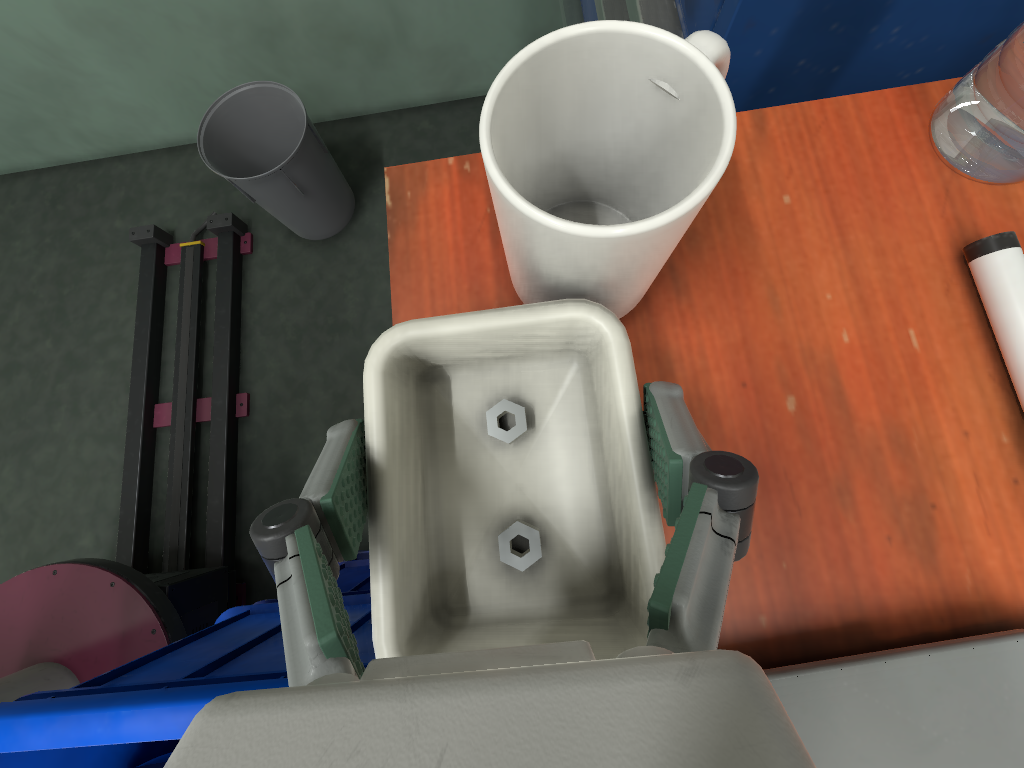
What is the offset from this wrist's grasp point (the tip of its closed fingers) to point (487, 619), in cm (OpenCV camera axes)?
(-0.7, 7.4, 0.4)

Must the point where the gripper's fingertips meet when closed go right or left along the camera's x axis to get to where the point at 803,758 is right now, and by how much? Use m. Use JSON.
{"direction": "right", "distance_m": 0.033}

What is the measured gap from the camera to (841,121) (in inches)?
8.87

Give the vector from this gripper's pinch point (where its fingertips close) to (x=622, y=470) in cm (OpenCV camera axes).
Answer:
(4.1, 1.1, -1.5)

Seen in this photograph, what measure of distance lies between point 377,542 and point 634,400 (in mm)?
100

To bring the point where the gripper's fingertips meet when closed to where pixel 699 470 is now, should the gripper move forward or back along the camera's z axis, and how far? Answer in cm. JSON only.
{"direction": "back", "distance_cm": 5.4}

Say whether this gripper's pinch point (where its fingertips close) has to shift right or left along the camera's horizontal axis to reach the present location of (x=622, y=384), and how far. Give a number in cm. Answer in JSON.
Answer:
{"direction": "right", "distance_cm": 4.1}

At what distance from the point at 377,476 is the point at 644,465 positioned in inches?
3.61

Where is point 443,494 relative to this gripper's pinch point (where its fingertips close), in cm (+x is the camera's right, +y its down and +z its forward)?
(-2.7, 2.8, 1.7)

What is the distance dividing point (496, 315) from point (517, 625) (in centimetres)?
11.8

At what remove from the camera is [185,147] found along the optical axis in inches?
46.95

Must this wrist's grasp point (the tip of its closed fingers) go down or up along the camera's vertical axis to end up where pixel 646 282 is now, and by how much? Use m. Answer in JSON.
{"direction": "up", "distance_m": 0.062}

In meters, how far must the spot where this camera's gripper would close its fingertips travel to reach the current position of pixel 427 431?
0.041

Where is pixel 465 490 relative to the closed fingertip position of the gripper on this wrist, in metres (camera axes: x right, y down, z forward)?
(-0.017, 0.026, 0.017)

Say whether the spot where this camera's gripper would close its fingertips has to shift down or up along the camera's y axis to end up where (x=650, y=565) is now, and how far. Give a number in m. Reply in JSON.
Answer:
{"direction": "down", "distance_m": 0.038}

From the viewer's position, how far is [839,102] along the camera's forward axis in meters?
0.228

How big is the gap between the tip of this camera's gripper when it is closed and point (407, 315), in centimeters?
10.3

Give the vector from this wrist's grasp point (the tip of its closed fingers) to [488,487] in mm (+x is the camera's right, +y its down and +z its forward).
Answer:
(-7, 25, 16)

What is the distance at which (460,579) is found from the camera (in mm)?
167

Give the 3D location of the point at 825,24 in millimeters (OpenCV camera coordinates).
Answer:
(232, -266, 300)
